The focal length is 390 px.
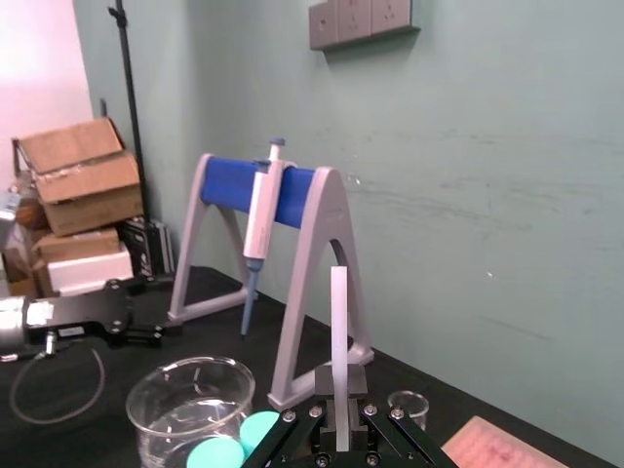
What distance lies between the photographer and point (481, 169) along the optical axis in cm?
66.3

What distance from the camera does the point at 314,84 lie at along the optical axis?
90.5 cm

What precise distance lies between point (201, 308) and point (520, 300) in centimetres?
55.1

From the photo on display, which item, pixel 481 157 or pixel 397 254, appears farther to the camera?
pixel 397 254

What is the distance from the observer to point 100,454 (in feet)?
1.253

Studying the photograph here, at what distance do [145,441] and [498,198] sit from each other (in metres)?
0.615

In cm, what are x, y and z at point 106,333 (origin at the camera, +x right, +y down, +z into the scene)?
(-22.1, 9.9, 40.2)

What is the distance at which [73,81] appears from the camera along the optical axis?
2.163 m

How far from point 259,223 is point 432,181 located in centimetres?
41.1

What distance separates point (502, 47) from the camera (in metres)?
0.601

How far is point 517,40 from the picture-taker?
0.585 metres

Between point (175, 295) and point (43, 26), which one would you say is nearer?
point (175, 295)

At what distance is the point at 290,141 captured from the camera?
100.5cm

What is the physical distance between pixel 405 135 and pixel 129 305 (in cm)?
57.9

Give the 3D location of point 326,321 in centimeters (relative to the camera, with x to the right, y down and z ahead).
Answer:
(2.7, 21.7, 103.0)

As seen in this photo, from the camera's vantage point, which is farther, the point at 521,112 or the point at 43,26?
the point at 43,26

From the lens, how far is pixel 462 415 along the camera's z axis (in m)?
0.435
